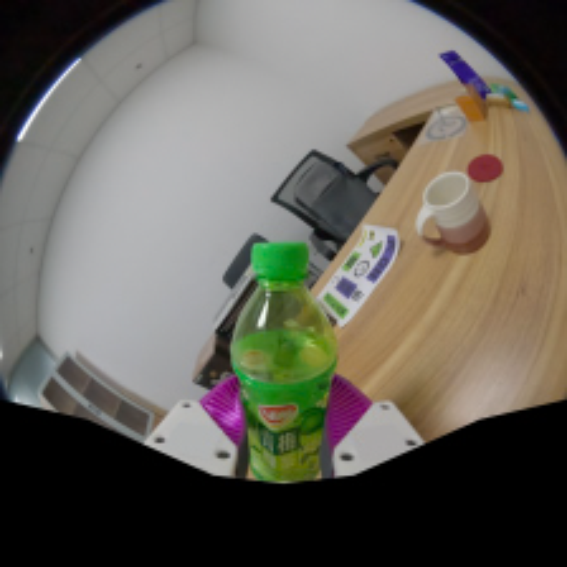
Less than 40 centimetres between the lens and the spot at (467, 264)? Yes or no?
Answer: Yes
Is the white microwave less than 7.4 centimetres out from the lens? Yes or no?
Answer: Not in view
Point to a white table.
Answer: White table not visible
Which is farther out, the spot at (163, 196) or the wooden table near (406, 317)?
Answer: The spot at (163, 196)
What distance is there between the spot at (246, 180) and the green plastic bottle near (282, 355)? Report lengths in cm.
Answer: 156.7 centimetres
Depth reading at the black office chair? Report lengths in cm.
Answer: 103.9 centimetres
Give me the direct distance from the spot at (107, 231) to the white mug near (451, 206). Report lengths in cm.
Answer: 193.8 centimetres
